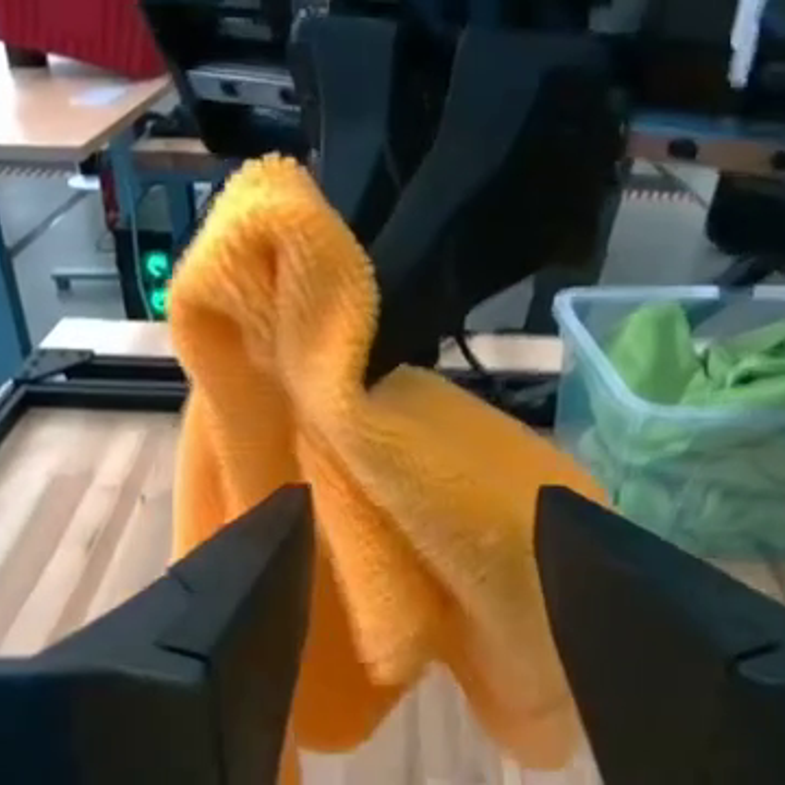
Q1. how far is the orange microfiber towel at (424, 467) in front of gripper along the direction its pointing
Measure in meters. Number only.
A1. 0.012

